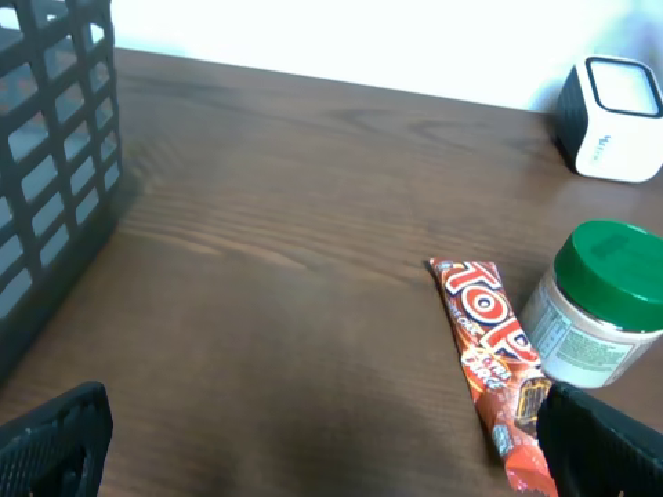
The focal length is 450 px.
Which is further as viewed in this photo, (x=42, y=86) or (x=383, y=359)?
(x=383, y=359)

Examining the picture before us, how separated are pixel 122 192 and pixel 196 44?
30.5cm

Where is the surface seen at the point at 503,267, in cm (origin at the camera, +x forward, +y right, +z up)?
(35.2, 13.3, -1.4)

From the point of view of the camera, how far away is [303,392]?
0.25m

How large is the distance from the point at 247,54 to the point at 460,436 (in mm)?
516

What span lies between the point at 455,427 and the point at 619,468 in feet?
0.62

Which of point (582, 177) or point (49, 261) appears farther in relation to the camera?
point (582, 177)

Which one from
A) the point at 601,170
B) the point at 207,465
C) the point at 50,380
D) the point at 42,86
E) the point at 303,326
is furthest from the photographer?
the point at 601,170

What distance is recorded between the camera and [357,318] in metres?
0.30

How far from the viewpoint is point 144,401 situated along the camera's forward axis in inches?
9.21

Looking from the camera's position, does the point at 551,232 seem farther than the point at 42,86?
Yes

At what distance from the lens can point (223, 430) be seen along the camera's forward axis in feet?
0.75

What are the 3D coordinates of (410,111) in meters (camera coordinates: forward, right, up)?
(0.540, 0.095, 0.165)

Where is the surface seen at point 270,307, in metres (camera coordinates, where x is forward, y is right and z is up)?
(0.293, -0.040, -0.038)

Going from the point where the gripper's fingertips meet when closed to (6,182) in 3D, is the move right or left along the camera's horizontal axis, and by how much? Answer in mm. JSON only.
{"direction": "left", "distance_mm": 134}

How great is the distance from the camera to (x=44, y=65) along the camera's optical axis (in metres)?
0.19

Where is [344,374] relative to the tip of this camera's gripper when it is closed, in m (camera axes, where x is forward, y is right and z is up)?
(0.168, 0.011, -0.040)

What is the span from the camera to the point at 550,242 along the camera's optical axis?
0.38 meters

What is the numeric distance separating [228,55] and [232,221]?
0.33 meters

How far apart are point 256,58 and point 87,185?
0.39 meters

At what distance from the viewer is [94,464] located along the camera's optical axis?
0.09 metres

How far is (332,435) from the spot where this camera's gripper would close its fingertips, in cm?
15.4

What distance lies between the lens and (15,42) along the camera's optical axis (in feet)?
0.56

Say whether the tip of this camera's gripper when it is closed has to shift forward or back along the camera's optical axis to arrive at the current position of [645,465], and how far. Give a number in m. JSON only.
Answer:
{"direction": "back", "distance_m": 0.030}

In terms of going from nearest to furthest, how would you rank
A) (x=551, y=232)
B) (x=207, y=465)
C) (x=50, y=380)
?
(x=207, y=465) < (x=50, y=380) < (x=551, y=232)

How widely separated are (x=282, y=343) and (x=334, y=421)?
2.27 inches

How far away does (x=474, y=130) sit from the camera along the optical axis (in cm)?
52.4
